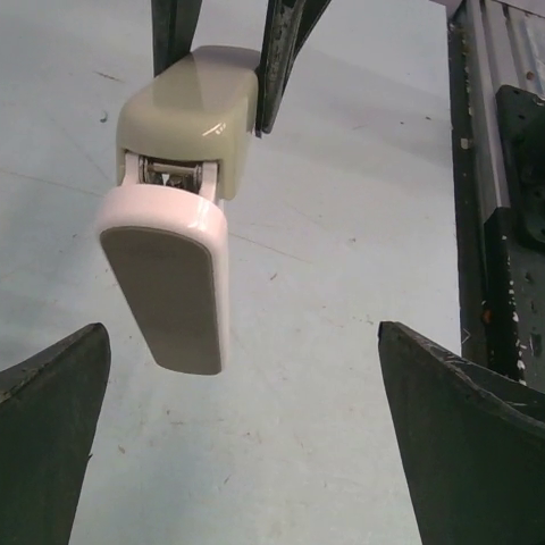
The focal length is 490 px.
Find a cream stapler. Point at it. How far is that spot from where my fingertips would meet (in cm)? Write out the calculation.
Where the fingertips would meet: at (243, 332), depth ≈ 14.9 cm
Cream stapler: at (184, 130), depth ≈ 10.5 cm
Ahead = object depth − fingertip depth = 10.5 − 14.9 = -4.4 cm
Right of the fingertips ≈ -1.2 cm
Down from the fingertips ≈ -4.9 cm
Straight-line distance = √(ahead² + right² + down²) = √((-4.4)² + (-1.2)² + (-4.9)²) = 6.7 cm
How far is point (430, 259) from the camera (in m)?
0.313
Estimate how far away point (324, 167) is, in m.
0.344
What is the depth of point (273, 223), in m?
0.302
